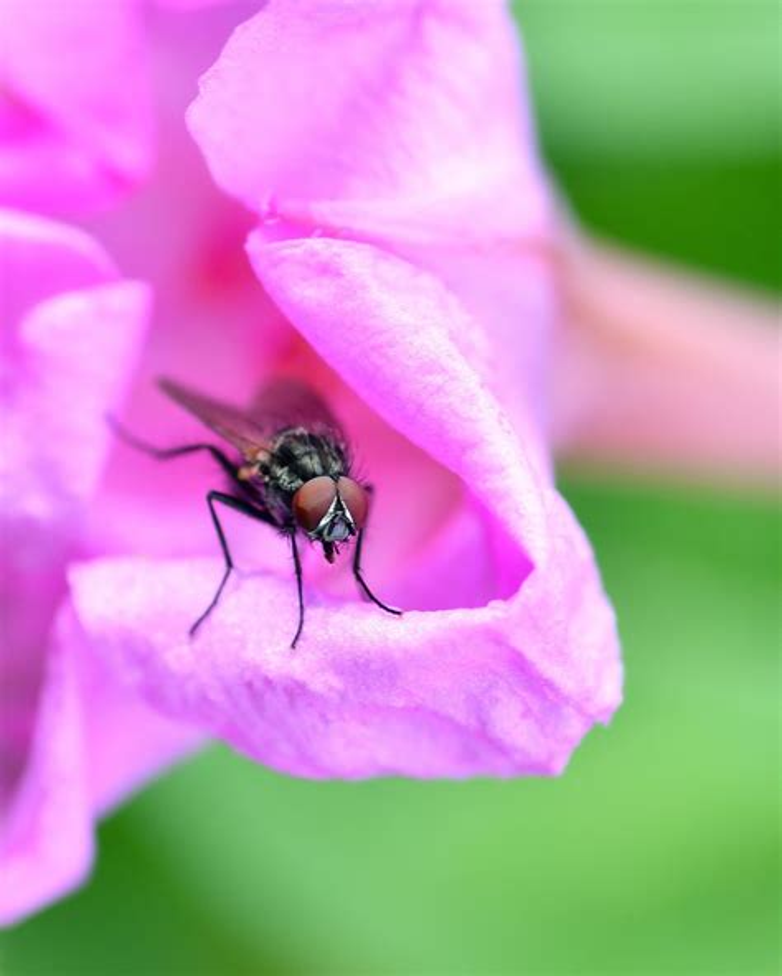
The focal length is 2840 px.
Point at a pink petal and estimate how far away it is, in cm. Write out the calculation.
Pixel: (358, 648)
Edge pixels: (358, 772), (423, 272)
Span in the image = sqrt((423 - 358)^2 + (772 - 272)^2) = 504 px
Physical span: about 1.3 cm
Depth = focal length * physical span / span in the image = 2840 * 1.3 / 504 = 7.3 cm
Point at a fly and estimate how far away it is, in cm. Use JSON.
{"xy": [277, 475], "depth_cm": 8.1}
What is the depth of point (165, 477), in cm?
9.0
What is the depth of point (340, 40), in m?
0.081
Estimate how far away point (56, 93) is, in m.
0.087
